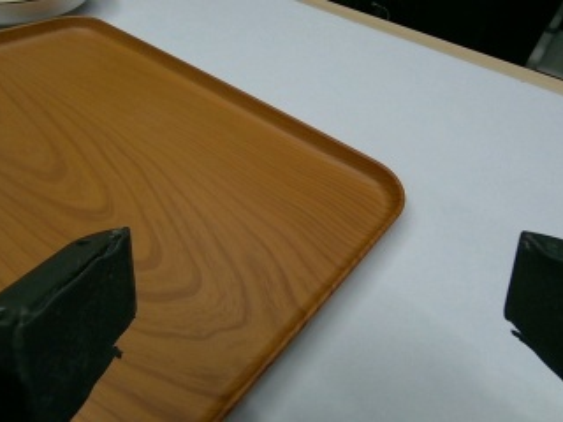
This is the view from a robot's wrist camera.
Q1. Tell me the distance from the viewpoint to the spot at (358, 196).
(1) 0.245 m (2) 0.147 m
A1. 1

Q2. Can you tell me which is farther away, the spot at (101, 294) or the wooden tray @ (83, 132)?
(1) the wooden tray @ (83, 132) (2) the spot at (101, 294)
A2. 1

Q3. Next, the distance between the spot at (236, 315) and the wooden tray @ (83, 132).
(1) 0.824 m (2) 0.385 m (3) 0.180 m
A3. 3

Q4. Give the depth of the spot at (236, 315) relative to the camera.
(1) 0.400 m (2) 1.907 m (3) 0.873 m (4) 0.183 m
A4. 4

